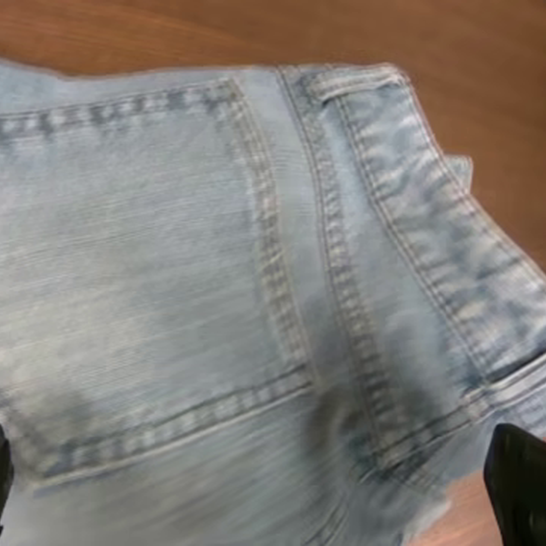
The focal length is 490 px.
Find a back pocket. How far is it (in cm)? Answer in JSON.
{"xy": [81, 296], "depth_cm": 19.8}
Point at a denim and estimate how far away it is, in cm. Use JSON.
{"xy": [172, 266], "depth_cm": 21.8}
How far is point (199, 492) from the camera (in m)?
0.209
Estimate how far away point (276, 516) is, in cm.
22.1
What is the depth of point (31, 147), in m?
0.196
